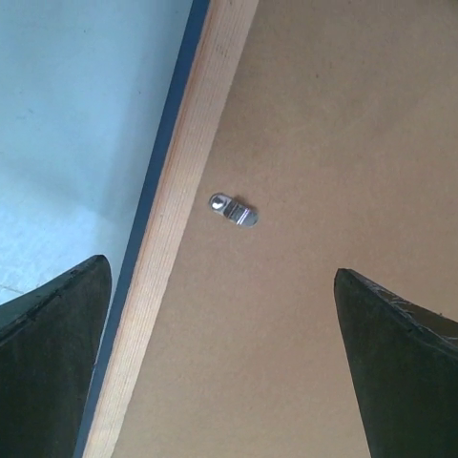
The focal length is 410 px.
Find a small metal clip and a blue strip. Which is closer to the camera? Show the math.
Small metal clip: at (226, 207), depth: about 17.4 cm
Blue strip: at (170, 114), depth: about 14.4 cm
Comparison: 14.4 < 17.4
Closer: blue strip
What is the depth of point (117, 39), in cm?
13.3
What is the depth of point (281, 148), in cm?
17.1
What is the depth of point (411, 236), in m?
0.23
